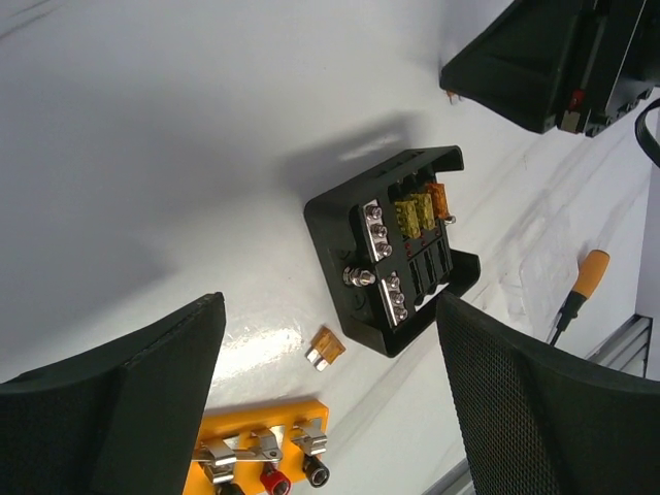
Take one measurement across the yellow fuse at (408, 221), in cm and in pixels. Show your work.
Real size ≈ 1.9 cm
Opposite edges: (404, 201), (411, 237)
Size in the image = sqrt((411 - 404)^2 + (237 - 201)^2) = 37 px
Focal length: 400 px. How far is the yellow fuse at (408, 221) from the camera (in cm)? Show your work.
Depth = focal length * real size / size in the image = 400 * 1.9 / 37 = 20.5 cm
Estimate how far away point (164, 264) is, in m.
0.161
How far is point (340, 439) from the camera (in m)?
0.238
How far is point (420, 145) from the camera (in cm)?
24.5
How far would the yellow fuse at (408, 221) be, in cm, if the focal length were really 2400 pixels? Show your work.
Depth = focal length * real size / size in the image = 2400 * 1.9 / 37 = 123.2 cm
